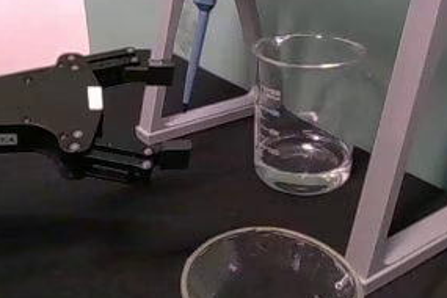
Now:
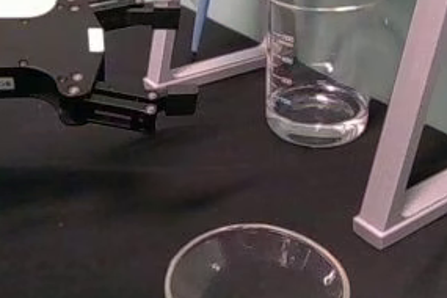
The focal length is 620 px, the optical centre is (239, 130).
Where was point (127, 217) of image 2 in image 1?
[121, 264]
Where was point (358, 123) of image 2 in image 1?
[342, 171]
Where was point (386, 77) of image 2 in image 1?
[369, 128]
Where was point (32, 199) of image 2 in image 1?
[28, 247]
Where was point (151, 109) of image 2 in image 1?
[147, 164]
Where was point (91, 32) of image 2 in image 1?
[91, 90]
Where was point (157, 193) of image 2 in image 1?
[150, 241]
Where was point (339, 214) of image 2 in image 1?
hidden
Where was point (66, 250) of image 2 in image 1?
[63, 297]
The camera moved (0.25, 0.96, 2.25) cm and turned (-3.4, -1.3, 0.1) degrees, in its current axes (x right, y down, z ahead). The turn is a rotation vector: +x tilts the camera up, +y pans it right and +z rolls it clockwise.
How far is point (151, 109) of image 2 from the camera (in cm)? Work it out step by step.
Same point in image 1: (147, 164)
Lens distortion: small
Corrected for the turn = (147, 164) rotated by (3.4, 1.3, -0.1) degrees = (161, 127)
Parallax in y = 127 - 109 = 18 px
Pixels from centre = 127 - 130 = -3 px
Depth = (focal length * move down - pixels from centre * move ahead) / parallax = (620 * 0.96 - (-3) * 2.25) / 18 = (595.2 - (-6.75)) / 18 = 601.95 / 18 = 33.4 cm
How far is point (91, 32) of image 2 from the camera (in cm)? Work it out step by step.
Same point in image 1: (91, 90)
Lens distortion: small
Corrected for the turn = (91, 90) rotated by (3.4, 1.3, -0.1) degrees = (105, 53)
Parallax in y = 53 - 32 = 21 px
Pixels from centre = 53 - 130 = -77 px
Depth = (focal length * move down - pixels from centre * move ahead) / parallax = (620 * 0.96 - (-77) * 2.25) / 21 = (595.2 - (-173.25)) / 21 = 768.45 / 21 = 36.6 cm
